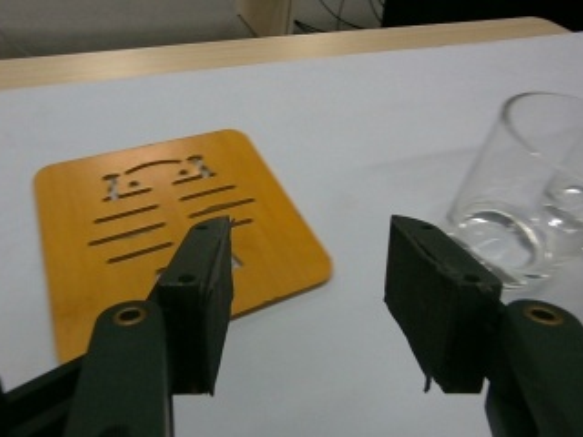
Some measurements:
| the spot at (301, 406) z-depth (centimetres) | 16.9 |
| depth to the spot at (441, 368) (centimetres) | 7.6 |
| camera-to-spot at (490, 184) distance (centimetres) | 19.6 |
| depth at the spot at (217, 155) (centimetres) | 26.9 |
